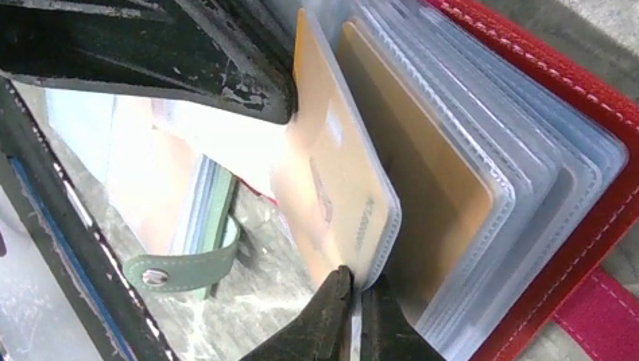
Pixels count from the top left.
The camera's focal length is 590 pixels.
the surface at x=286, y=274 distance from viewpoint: 23 cm
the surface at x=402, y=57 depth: 12 cm
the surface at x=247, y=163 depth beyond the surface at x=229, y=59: 4 cm
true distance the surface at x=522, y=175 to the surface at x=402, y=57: 4 cm
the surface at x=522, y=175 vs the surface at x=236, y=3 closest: the surface at x=522, y=175
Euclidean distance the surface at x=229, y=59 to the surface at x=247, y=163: 5 cm
